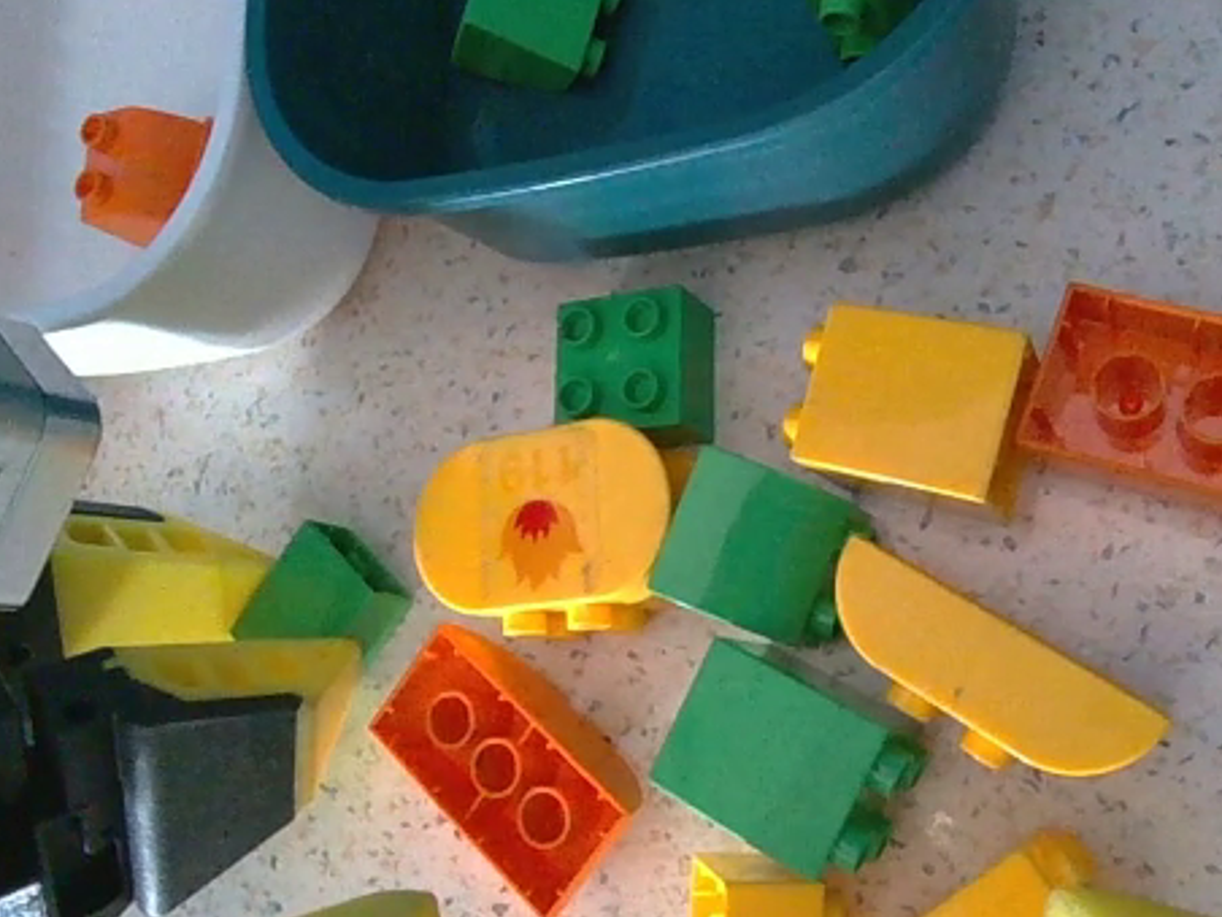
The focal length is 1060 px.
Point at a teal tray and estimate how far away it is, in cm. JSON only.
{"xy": [666, 174], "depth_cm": 19.1}
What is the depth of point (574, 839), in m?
0.226
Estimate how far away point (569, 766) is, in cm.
23.4
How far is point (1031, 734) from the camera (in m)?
0.180
